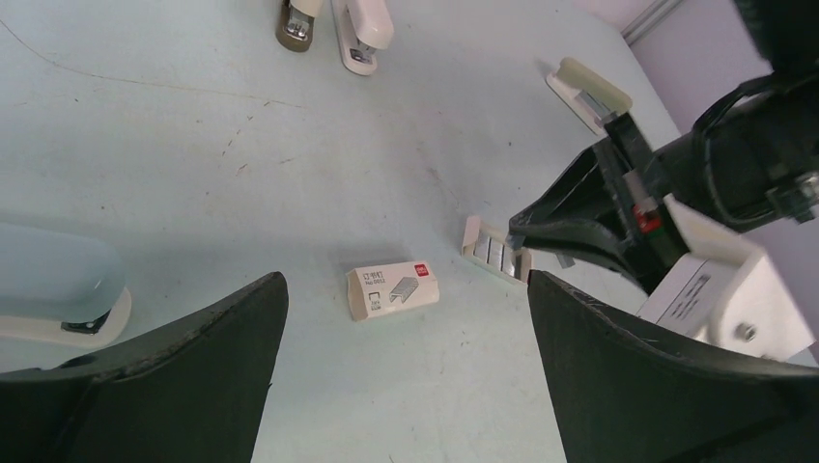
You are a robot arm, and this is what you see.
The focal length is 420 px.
Distance from the fingertips to the white printed box located at (396,286): 10.1 centimetres.
Along the gripper's pointing direction, the stapler located at (365,29) lies ahead of the fingertips by 24.3 centimetres.
Centering the tool tip on the stapler located at (365,29) calls for a sideways translation of 3.3 centimetres to the left.
